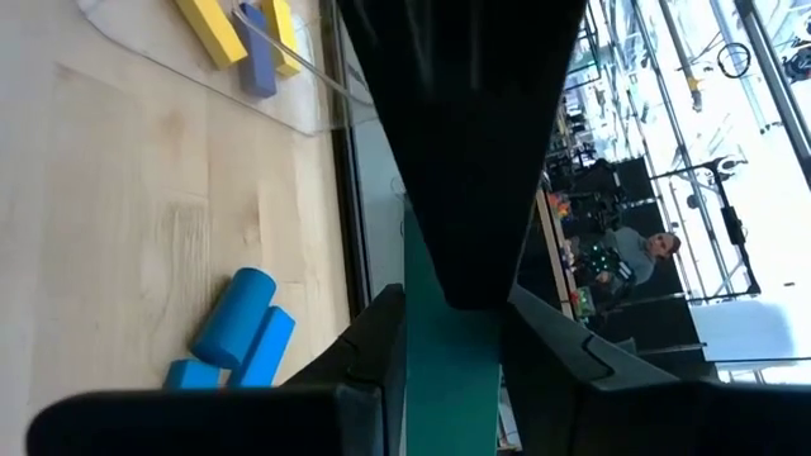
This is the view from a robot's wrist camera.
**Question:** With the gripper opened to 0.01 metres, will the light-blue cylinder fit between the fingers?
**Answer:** nope

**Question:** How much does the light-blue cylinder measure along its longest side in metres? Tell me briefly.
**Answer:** 0.066 metres.

